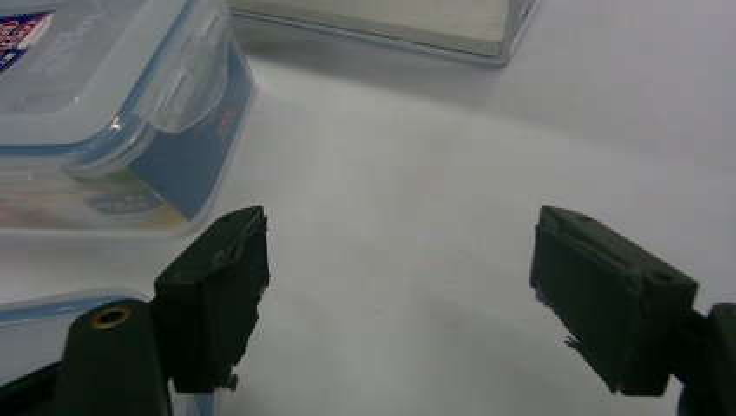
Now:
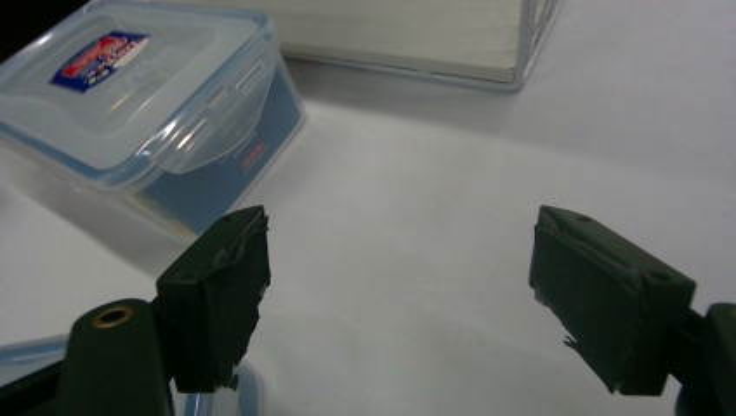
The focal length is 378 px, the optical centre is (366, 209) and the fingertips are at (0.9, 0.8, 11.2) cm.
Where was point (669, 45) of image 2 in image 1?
[657, 29]
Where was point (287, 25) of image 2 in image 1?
out of view
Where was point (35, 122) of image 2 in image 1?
out of view
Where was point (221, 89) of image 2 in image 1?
[188, 37]
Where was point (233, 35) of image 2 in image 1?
out of view
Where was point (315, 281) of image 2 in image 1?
[290, 260]
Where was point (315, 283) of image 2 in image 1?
[290, 262]
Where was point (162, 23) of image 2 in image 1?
out of view
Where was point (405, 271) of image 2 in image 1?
[388, 251]
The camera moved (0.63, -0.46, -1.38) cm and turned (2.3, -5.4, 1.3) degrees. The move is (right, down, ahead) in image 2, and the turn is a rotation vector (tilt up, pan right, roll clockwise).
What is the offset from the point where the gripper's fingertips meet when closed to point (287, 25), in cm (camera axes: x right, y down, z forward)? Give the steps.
In image 1: out of view, so can't triangulate
Depth ≈ 29.9 cm
Right of the camera ≈ -6.3 cm
Down from the camera ≈ -14.7 cm
Offset = (right, down, depth) - fingertips = (-6.3, -14.7, 29.9) - (0.9, 0.8, 11.2) = (-7.2, -15.5, 18.7) cm
Between the fingers? no
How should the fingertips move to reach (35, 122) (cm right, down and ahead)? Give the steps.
In image 1: out of view, so can't triangulate
Depth ≈ 20.0 cm
Right of the camera ≈ -17.7 cm
Down from the camera ≈ -4.7 cm
Offset = (right, down, depth) - fingertips = (-17.7, -4.7, 20.0) - (0.9, 0.8, 11.2) = (-18.6, -5.5, 8.8) cm
Between the fingers? no
